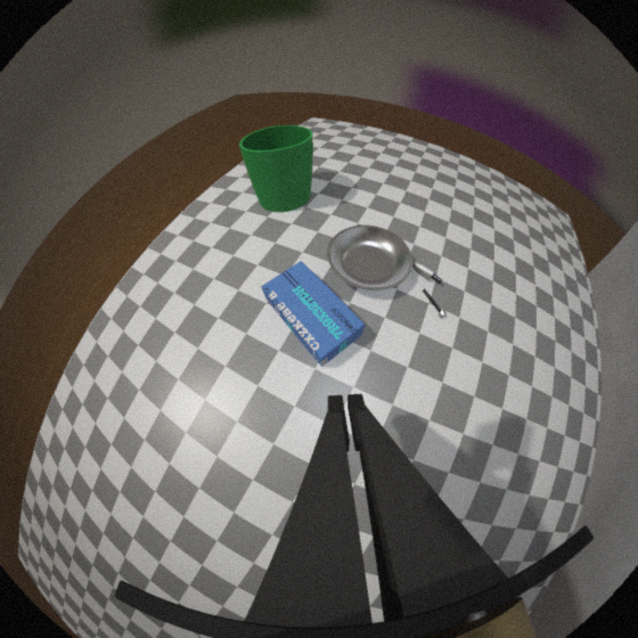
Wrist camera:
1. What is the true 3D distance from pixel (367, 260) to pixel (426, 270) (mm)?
58 mm.
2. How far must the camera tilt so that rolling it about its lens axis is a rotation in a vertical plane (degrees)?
63°.
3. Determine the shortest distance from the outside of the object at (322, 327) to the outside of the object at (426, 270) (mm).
86 mm.
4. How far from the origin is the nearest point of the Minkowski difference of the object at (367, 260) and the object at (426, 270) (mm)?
7 mm.
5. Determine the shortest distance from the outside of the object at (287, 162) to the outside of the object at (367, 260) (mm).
73 mm.
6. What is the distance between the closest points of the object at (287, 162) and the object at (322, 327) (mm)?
96 mm.
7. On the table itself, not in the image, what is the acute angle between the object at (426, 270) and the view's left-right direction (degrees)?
42°.
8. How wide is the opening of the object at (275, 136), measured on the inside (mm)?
73 mm.
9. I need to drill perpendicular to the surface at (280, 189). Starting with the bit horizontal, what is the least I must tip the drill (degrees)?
5°.
